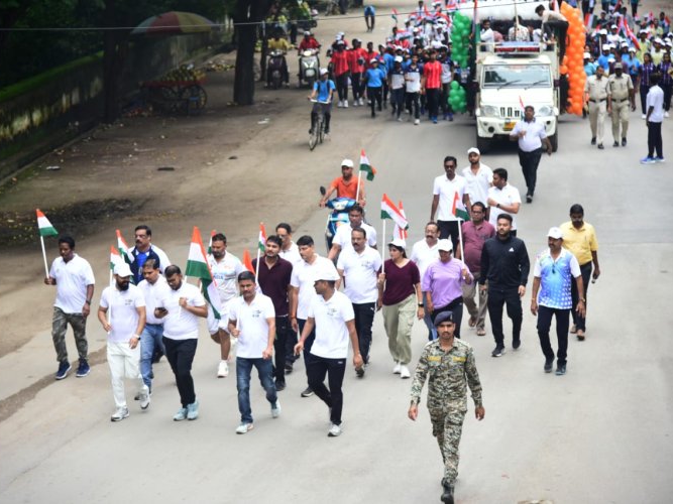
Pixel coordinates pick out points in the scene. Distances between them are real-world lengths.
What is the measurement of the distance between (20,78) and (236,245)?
46.2 feet

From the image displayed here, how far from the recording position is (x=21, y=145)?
2757 centimetres

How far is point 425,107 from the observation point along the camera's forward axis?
31762 millimetres

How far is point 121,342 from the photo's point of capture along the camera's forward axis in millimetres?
11904

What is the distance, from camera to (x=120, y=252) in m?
14.3

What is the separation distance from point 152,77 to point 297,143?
1296cm

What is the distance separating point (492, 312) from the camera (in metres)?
13.3

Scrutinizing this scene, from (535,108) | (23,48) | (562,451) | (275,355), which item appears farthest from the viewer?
(23,48)

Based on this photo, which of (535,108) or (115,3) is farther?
(115,3)

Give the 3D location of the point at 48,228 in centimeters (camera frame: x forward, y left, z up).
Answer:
(1441, 355, 29)

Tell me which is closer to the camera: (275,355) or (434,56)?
(275,355)

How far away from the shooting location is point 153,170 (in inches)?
1051

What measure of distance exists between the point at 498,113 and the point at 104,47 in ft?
40.5

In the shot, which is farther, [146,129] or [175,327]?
[146,129]

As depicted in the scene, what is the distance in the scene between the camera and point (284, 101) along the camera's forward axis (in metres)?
35.7

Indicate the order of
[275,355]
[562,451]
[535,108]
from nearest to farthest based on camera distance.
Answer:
1. [562,451]
2. [275,355]
3. [535,108]

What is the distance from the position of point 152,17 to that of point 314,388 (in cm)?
2433

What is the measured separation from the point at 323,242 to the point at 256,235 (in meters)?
1.33

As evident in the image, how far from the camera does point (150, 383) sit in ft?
40.9

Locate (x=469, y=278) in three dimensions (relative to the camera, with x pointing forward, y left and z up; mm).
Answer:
(13015, -1482, -298)

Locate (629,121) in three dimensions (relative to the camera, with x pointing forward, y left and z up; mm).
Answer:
(28409, -7103, 3172)

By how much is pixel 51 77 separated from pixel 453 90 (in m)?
10.3

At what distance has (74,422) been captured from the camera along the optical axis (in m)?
12.0
